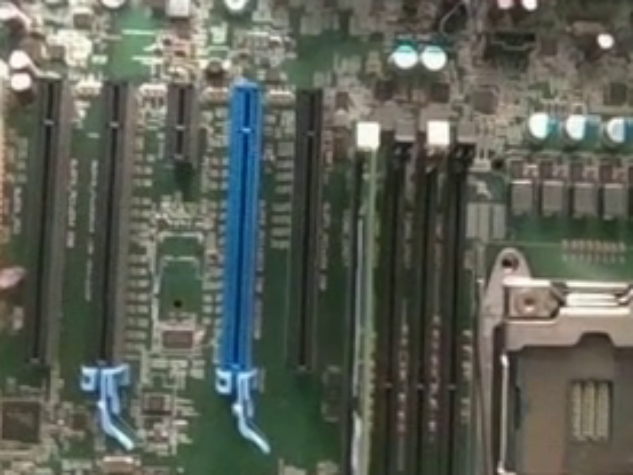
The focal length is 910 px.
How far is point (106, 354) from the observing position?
0.287 metres

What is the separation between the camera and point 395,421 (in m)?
0.293

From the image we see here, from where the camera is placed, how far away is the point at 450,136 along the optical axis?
0.286m

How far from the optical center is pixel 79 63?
0.299 m

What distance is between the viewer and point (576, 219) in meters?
0.300

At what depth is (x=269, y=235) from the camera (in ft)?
0.978

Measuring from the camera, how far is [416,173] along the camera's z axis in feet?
0.967

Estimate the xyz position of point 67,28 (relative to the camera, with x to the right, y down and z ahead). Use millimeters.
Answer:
(-81, -69, 300)

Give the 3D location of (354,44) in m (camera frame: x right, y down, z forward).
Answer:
(0.013, -0.065, 0.301)

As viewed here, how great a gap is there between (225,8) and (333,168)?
0.064 meters

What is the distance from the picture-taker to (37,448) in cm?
29.5

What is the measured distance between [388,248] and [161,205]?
2.97 inches

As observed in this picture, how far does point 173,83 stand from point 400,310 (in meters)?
0.103

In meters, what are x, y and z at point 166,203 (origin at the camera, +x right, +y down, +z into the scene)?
(-0.048, -0.011, 0.298)

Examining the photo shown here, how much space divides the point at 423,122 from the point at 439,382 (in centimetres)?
8.5

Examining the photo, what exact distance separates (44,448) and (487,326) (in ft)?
0.483

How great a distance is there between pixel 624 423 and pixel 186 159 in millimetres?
167

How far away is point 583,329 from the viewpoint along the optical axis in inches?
11.42
